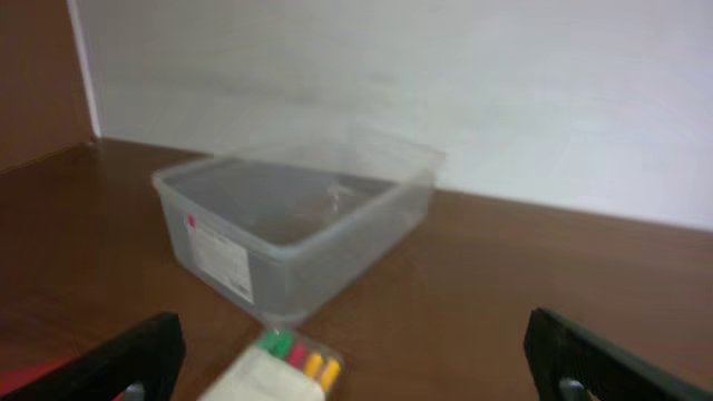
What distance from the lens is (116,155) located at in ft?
2.012

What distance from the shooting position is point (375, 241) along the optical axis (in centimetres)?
39.1

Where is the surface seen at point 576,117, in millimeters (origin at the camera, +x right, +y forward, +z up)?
(339, 554, 130)

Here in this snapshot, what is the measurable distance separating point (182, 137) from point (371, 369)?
21.94 inches

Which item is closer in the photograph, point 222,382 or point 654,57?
point 222,382

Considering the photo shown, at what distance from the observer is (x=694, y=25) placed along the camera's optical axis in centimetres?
48.3

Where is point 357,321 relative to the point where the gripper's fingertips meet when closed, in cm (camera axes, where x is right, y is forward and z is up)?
(0.1, 24.3, -7.8)

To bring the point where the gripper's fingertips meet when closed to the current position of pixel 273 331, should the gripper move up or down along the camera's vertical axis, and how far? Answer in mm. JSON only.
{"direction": "down", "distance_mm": 73}

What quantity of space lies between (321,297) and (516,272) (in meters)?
0.245

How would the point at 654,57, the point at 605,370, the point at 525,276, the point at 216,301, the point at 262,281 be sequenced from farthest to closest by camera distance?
the point at 654,57 → the point at 525,276 → the point at 216,301 → the point at 262,281 → the point at 605,370

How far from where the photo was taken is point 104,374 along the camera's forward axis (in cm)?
6.6

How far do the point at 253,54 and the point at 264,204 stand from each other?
266 mm

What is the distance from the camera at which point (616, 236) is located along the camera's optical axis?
0.546 m

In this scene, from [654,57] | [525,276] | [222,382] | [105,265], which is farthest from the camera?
[654,57]

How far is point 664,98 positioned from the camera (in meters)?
0.525

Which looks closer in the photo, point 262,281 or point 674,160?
point 262,281

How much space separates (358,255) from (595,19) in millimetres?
469

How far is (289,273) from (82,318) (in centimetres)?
19.3

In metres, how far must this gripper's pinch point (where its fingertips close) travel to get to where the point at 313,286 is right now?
0.224

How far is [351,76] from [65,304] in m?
0.461

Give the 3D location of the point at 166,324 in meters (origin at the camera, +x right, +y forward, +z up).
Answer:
(-0.047, 0.088, -0.030)

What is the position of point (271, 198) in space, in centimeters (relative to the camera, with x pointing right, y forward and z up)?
(-11.6, 48.8, 0.4)

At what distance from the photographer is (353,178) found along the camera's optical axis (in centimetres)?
62.7

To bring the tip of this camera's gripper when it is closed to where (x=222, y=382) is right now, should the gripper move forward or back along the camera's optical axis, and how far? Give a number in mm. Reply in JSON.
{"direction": "forward", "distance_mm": 143}

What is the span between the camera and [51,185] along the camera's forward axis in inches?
19.61

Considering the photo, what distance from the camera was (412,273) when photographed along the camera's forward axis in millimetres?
411
